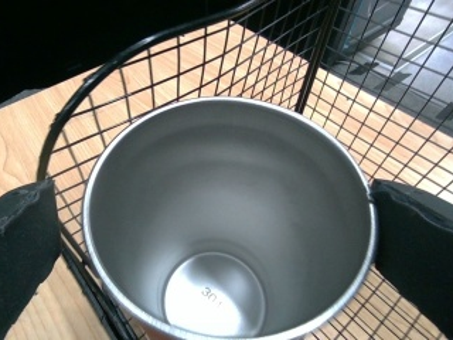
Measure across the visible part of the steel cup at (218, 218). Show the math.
Real size ≈ 7.8 cm
Edge pixels: (82, 218), (375, 218)
Apparent size = 375 − 82 = 293 px
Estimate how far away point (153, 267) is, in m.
0.137
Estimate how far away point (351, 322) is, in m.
0.193
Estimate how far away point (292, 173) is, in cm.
10.6
